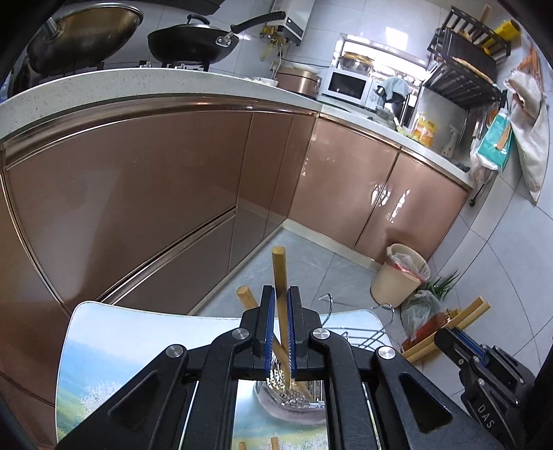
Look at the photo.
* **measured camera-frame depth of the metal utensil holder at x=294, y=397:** 18.0 cm
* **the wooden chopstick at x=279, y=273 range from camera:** 11.9 cm
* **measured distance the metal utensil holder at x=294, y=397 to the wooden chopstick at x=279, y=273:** 16.5 cm
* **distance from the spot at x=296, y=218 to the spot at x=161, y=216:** 99.2 cm
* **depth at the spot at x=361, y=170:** 99.9 cm
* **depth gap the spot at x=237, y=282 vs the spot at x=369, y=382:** 89.9 cm
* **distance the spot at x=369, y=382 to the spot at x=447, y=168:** 112.5 cm
